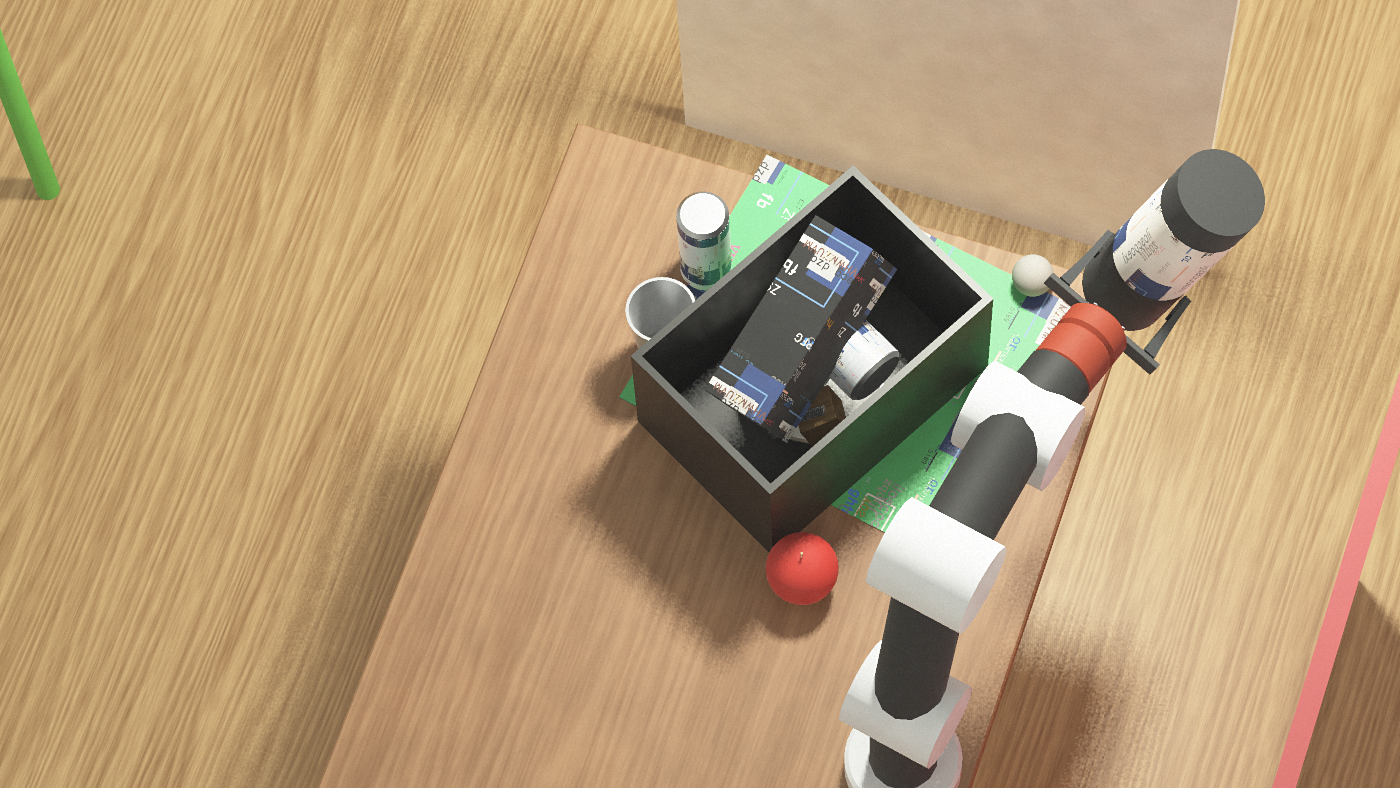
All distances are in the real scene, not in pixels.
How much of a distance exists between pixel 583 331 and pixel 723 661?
0.386m

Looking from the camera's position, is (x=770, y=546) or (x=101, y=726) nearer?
(x=770, y=546)

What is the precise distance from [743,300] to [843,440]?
203mm

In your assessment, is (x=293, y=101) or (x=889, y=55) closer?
(x=889, y=55)

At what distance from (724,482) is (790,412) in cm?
11.4

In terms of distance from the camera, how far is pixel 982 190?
5.261 meters

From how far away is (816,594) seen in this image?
442.4cm

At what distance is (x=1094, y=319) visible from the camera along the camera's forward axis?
420.3 centimetres

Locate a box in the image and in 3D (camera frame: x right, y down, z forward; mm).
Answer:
[801, 328], at (98, -64, 4347)

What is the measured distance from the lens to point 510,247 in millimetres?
5318

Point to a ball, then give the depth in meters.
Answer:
[1031,275], 4.551 meters

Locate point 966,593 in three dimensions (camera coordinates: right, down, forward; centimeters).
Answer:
(23.4, 17.5, 394.4)

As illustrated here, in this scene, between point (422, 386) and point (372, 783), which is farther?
point (422, 386)

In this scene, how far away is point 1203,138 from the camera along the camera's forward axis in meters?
4.950

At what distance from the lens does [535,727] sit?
14.519 ft

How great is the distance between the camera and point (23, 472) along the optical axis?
5225mm

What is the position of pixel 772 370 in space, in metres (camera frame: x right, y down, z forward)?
(0.070, -0.023, 4.347)

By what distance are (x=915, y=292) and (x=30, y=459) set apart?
1220mm

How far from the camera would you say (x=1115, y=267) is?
4.270m
